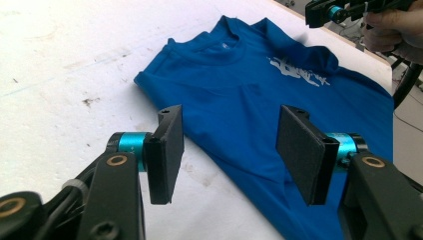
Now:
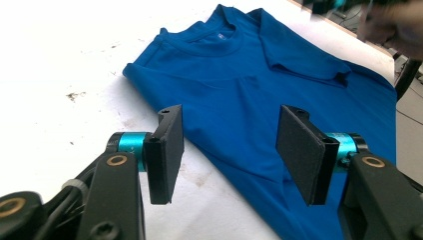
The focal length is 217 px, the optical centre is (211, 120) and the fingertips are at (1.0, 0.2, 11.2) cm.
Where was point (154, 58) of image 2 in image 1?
[163, 67]
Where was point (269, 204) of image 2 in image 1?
[271, 203]
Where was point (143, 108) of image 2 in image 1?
[153, 113]
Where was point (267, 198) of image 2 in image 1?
[269, 198]
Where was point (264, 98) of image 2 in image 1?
[266, 104]
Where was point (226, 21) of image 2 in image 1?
[230, 31]
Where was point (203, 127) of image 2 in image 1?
[208, 131]
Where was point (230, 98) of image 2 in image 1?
[234, 104]
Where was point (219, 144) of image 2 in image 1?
[224, 147]
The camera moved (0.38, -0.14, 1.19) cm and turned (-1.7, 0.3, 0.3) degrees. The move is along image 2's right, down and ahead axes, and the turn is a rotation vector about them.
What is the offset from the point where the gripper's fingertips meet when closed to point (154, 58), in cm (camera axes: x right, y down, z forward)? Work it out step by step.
Same point in image 1: (163, 67)
Lens distortion: small
Without the rotation = (163, 67) rotated by (1.7, -0.3, -0.3) degrees = (161, 60)
Disparity in x = 161 − 154 = 7 px, too small to triangulate
Depth ≈ 21.8 cm
Right of the camera = (x − centre x) × depth ÷ focal length = (154 − 211) × 21.8 ÷ 217 = -5.7 cm
Down from the camera = (y − centre y) × depth ÷ focal length = (58 − 120) × 21.8 ÷ 217 = -6.2 cm
Offset = (right, down, depth) − fingertips = (-5.7, -6.2, 21.8) − (1.0, 0.2, 11.2) = (-6.7, -6.4, 10.6) cm
Between the fingers? no
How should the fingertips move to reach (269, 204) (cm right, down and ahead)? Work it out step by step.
Same point in image 1: (271, 203)
Lens distortion: small
Without the rotation = (271, 203) rotated by (1.7, -0.3, -0.3) degrees = (270, 195)
Disparity in y = 195 − 204 = -9 px, too small to triangulate
Depth ≈ 14.8 cm
Right of the camera = (x − centre x) × depth ÷ focal length = (269 − 211) × 14.8 ÷ 217 = 4.0 cm
Down from the camera = (y − centre y) × depth ÷ focal length = (204 − 120) × 14.8 ÷ 217 = 5.7 cm
Offset = (right, down, depth) − fingertips = (4.0, 5.7, 14.8) − (1.0, 0.2, 11.2) = (3.0, 5.5, 3.6) cm
Between the fingers? no
